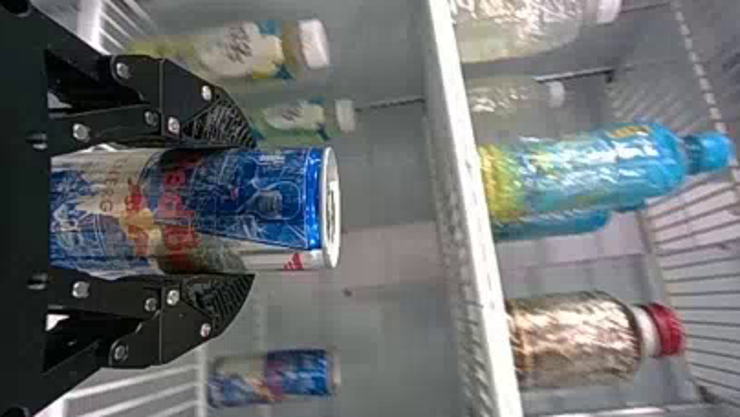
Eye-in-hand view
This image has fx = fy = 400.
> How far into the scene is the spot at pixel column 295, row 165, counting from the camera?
15.9 cm.
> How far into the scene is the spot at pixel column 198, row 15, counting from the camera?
41.4 cm.
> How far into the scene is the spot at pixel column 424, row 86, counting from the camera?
58.6 cm.
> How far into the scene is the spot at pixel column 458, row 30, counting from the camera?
32.7 cm.
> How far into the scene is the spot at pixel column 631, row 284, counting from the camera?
53.7 cm.
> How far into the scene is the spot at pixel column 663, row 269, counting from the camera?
52.6 cm.
